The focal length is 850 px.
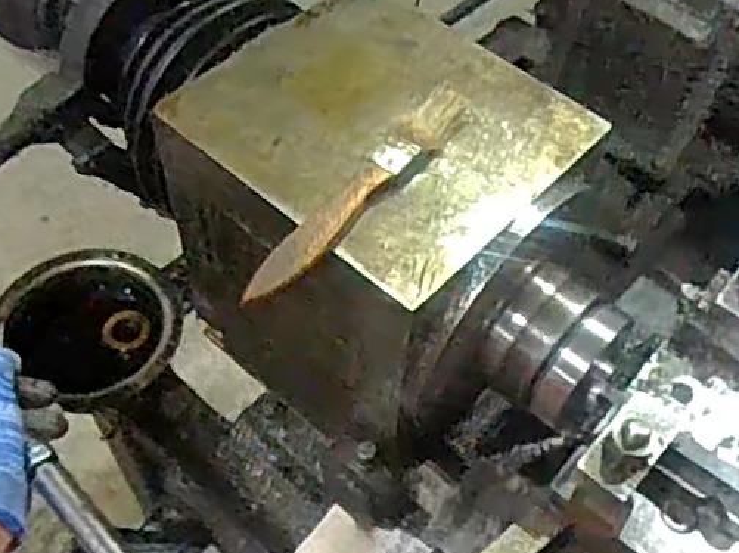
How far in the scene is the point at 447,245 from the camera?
37.7 cm

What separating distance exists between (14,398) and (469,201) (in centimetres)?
28.2

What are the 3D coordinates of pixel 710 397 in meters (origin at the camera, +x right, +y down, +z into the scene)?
(0.181, 0.064, 0.446)

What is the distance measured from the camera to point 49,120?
537 mm

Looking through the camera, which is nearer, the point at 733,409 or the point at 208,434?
the point at 733,409

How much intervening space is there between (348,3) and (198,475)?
375 millimetres

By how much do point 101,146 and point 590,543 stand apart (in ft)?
1.266

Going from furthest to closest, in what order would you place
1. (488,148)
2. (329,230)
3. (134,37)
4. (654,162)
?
(654,162) → (134,37) → (488,148) → (329,230)

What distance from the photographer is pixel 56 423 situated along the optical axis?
528 millimetres

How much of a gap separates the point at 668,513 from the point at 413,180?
204 mm

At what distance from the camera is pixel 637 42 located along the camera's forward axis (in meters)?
0.580

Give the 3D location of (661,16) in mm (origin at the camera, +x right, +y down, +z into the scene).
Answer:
(193, -171, 554)

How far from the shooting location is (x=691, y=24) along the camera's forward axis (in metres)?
0.542

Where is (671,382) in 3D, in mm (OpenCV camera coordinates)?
(162, 57, 451)

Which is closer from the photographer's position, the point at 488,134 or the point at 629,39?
the point at 488,134

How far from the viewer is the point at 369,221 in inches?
15.24

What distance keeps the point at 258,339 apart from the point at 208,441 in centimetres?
11.7

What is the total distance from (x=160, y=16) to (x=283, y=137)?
0.186 meters

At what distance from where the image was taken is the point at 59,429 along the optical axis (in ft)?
1.742

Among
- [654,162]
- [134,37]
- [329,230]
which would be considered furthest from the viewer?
[654,162]

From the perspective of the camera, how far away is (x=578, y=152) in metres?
0.412

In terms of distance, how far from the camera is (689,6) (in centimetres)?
54.2

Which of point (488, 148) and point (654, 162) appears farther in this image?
point (654, 162)
